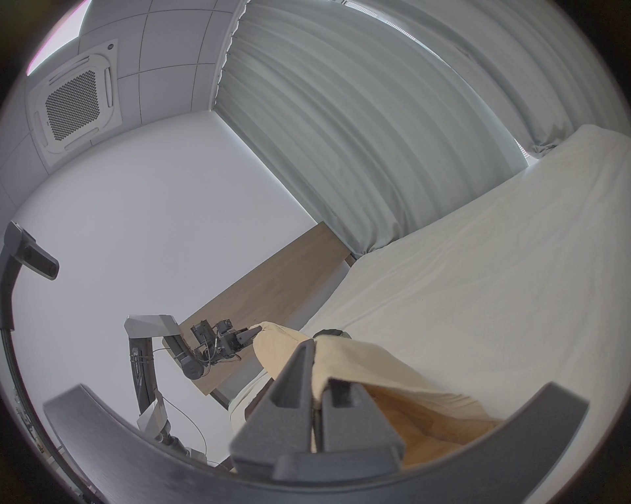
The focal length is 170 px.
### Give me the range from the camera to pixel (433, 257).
roughly 0.644 m

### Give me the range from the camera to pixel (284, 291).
roughly 1.135 m

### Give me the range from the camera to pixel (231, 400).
roughly 0.711 m

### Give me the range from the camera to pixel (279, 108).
roughly 1.143 m

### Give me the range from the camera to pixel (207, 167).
roughly 1.279 m

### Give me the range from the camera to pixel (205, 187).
roughly 1.214 m

